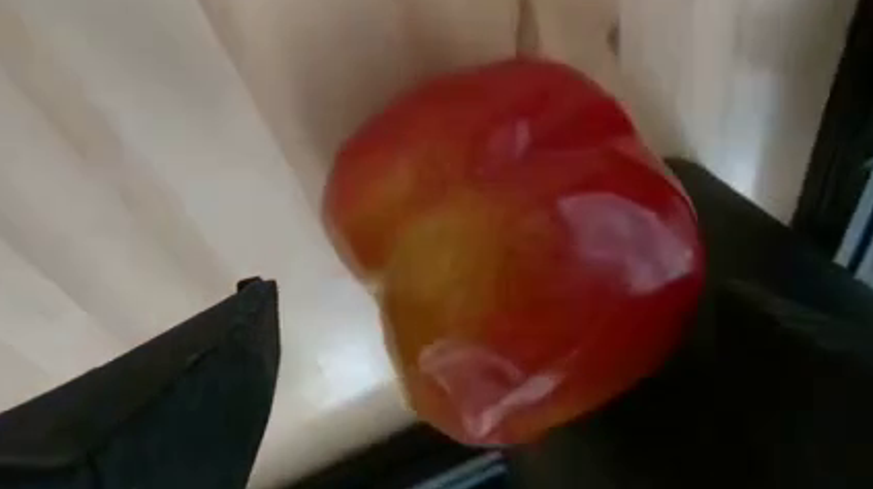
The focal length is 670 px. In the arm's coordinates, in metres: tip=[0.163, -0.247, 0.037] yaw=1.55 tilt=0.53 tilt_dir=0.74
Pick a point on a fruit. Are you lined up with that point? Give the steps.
Fruit: pixel (512, 221)
Where the gripper would land: (510, 304)
Error right in the picture: about -0.001 m
Error up in the picture: about 0.019 m
Picture right, in the arm's axes = (cos(yaw), sin(yaw)) = (cos(1.55), sin(1.55)) = (0.021, 1.000)
Picture up, in the arm's axes = (-sin(yaw), cos(yaw)) = (-1.000, 0.021)
Move = error right * picture right + error up * picture up = -0.001 * (0.021, 1.000) + 0.019 * (-1.000, 0.021) = (-0.019, -0.001) m
New position = tip + move = (0.163, -0.247) + (-0.019, -0.001) = (0.144, -0.248) m
Distance to move = sqrt((-0.019)^2 + (-0.001)^2) = 0.019 m
Lined up (within 0.02 m)? 0.019 < 0.02, so yes
